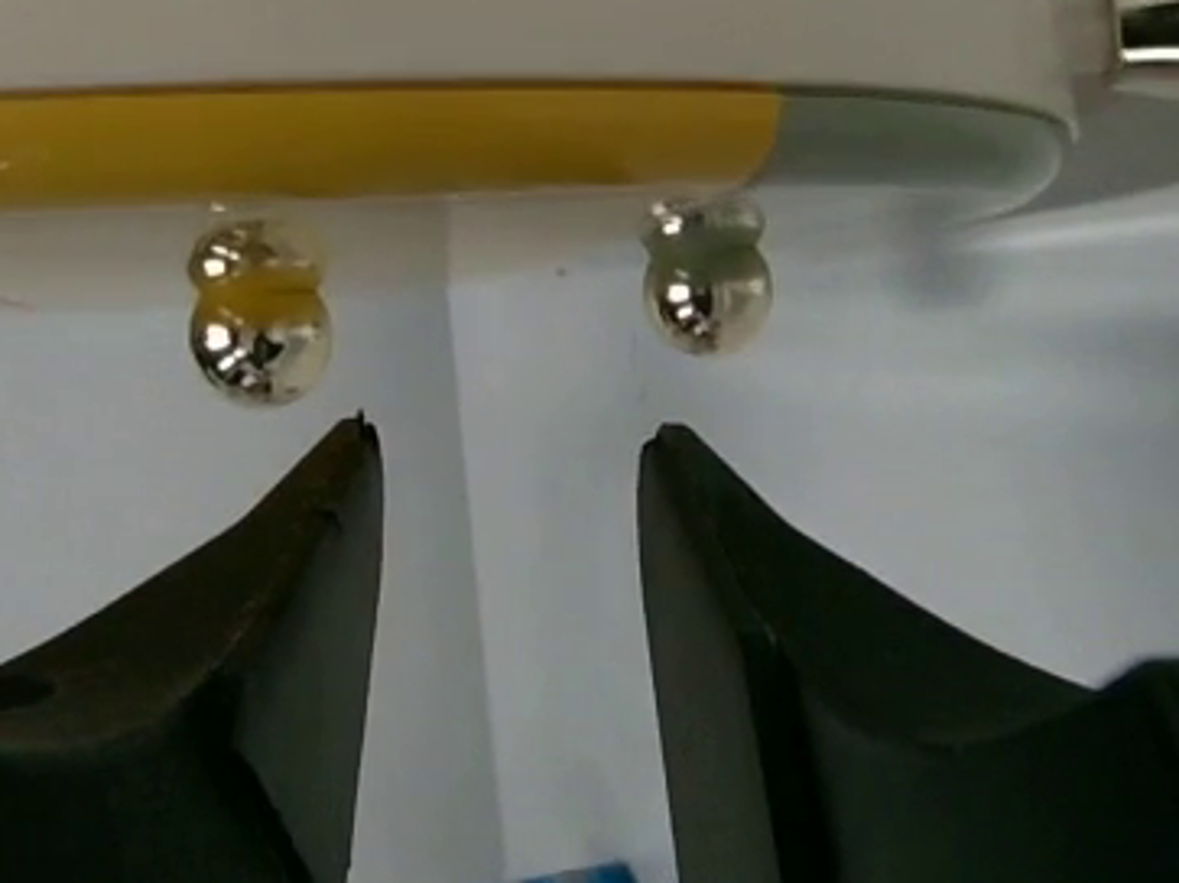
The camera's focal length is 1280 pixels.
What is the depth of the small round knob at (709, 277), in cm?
22.2
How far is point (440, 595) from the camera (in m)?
0.859
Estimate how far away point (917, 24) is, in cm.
11.6
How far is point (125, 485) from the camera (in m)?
0.825
